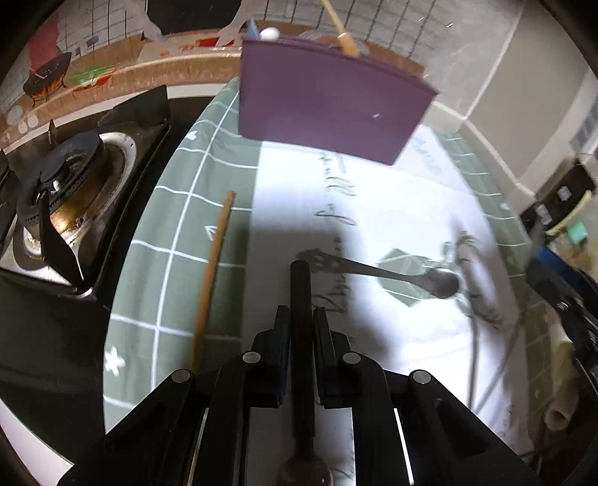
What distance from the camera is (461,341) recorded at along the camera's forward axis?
0.474ft

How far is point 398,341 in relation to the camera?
13.8cm

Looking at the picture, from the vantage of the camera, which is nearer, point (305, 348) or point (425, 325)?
point (305, 348)

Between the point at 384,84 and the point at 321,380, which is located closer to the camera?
the point at 321,380

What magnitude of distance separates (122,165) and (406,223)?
27.4cm

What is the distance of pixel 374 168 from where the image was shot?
0.744 ft

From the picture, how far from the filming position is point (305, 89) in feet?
0.536

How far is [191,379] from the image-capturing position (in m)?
0.064

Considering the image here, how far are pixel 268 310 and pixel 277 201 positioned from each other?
0.086 m

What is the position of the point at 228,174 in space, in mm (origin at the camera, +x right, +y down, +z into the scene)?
(-60, -65, 178)

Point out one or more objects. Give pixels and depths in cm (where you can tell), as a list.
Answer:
- wooden chopstick (213, 269): 13.6 cm
- small dark metal spoon (396, 274): 16.5 cm
- gas stove (63, 194)
- purple utensil caddy (329, 101): 17.3 cm

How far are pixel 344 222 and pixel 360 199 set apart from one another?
3.5 cm

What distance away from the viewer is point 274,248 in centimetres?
15.6

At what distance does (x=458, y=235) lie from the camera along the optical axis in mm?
207

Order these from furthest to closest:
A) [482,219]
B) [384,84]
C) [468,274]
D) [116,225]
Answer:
[482,219]
[468,274]
[384,84]
[116,225]

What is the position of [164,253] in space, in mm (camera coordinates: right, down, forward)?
(-83, 0, 124)

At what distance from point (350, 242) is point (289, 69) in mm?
154

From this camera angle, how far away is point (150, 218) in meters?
0.127
